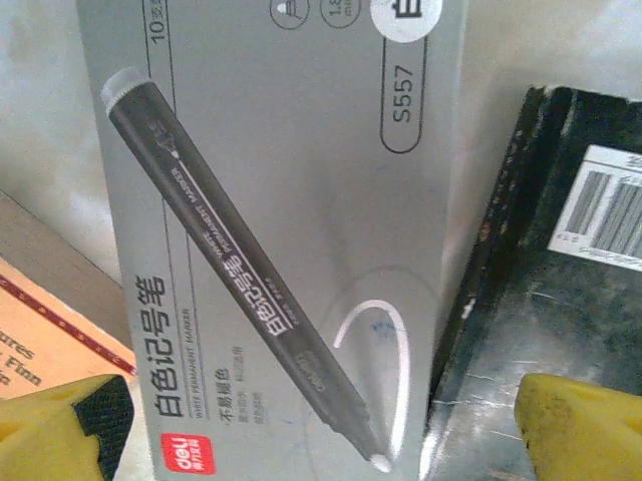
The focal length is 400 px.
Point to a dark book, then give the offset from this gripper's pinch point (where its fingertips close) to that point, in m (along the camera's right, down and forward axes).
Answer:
(562, 291), offset (0.069, -0.022, 0.019)

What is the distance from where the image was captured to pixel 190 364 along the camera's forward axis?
0.352 ft

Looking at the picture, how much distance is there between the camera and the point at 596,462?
0.225 ft

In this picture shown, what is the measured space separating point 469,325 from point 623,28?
9.1cm

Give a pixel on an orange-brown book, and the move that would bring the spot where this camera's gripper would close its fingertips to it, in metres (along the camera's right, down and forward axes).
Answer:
(45, 320), offset (-0.090, -0.011, 0.033)

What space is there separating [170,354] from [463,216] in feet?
0.313

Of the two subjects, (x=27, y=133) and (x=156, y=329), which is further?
(x=27, y=133)

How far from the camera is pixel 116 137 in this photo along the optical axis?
0.090 meters

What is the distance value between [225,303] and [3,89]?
0.349 feet

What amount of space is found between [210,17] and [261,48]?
0.012 metres

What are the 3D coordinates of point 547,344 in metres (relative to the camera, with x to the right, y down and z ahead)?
(0.068, 0.030, 0.118)

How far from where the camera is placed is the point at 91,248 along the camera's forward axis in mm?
141

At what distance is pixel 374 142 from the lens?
0.087 m

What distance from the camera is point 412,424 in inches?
4.27

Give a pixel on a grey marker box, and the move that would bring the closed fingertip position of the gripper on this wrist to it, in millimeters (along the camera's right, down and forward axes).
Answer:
[281,230], offset (-10, -39, 0)

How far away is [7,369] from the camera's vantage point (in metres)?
0.136

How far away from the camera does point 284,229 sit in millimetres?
93

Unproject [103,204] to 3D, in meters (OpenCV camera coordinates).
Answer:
(-0.075, -0.014, 0.136)

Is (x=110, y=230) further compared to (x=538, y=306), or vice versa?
(x=110, y=230)

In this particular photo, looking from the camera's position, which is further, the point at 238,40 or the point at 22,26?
the point at 22,26
